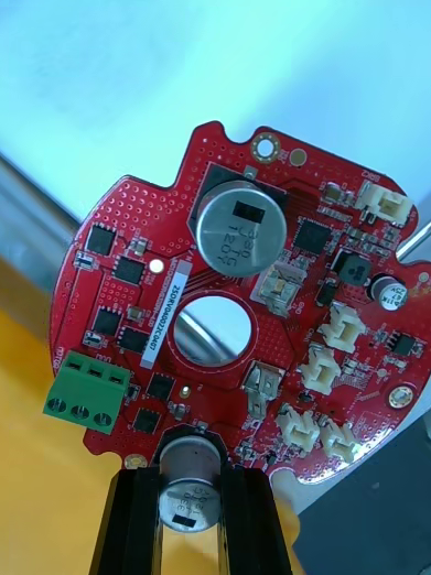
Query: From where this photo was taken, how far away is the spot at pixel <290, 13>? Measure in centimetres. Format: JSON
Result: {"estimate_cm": 17.3}
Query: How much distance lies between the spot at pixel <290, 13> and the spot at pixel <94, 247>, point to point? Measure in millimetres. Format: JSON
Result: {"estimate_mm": 138}
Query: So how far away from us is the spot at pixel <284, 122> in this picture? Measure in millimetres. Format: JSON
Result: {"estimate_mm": 188}
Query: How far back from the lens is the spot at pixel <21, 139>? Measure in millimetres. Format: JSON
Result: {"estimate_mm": 168}
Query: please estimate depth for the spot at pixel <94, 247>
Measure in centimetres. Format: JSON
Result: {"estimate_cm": 10.0}
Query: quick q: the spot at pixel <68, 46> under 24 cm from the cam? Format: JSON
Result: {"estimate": true}
